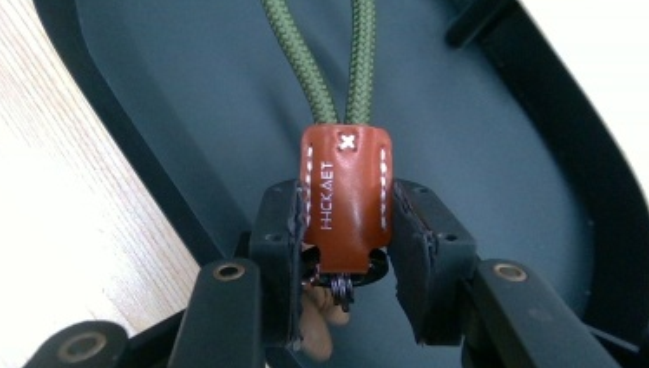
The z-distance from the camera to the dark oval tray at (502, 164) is 7 inches.
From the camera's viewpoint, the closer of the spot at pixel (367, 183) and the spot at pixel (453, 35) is the spot at pixel (367, 183).
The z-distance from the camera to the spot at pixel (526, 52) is 6 inches.
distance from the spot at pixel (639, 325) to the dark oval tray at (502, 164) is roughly 3 inches
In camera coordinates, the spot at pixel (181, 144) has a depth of 6 inches.
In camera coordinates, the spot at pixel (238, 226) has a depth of 6 inches.
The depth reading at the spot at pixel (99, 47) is 6 inches.
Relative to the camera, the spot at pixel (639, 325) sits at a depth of 6 inches.
